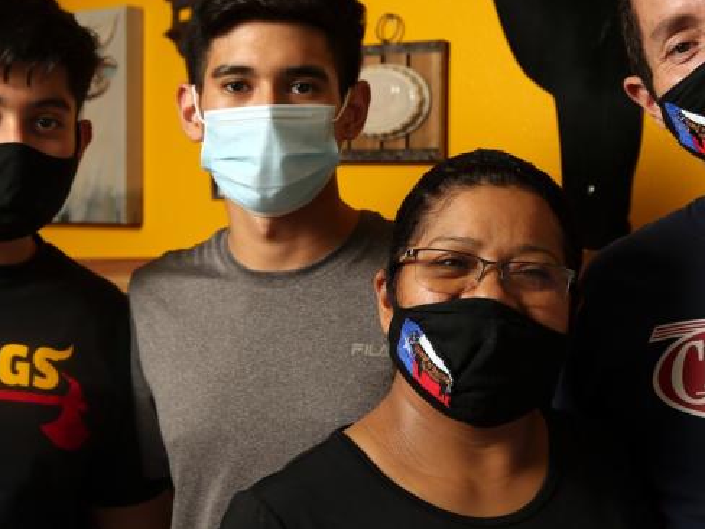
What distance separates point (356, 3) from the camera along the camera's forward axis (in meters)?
1.75

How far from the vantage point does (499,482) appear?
51.2 inches

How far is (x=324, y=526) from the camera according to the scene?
1.25 metres

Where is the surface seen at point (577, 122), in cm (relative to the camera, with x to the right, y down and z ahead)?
(38, -24, 194)

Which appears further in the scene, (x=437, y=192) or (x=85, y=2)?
(x=85, y=2)

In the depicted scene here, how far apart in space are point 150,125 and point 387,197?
64 cm

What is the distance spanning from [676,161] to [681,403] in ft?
1.95

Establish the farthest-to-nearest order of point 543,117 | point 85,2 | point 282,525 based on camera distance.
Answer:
1. point 85,2
2. point 543,117
3. point 282,525

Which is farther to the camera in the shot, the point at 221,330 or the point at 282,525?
the point at 221,330

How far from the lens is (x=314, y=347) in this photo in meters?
1.60

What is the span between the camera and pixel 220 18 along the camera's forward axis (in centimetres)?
164

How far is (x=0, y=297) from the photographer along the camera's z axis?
1741 millimetres

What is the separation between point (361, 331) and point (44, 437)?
1.63 feet

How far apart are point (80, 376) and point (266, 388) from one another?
33 centimetres

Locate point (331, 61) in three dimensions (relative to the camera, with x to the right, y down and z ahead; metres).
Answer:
(-0.03, -0.30, 1.66)

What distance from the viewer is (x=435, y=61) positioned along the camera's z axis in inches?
82.5

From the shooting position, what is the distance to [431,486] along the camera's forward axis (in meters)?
1.28

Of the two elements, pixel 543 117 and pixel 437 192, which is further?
pixel 543 117

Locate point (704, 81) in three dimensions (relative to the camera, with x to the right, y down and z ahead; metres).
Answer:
(0.41, -0.21, 1.30)

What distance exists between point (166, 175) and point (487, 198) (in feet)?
4.31

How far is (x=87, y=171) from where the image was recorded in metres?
2.59

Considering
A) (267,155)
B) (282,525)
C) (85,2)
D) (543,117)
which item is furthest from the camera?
(85,2)

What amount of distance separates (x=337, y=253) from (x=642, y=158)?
1.87 feet
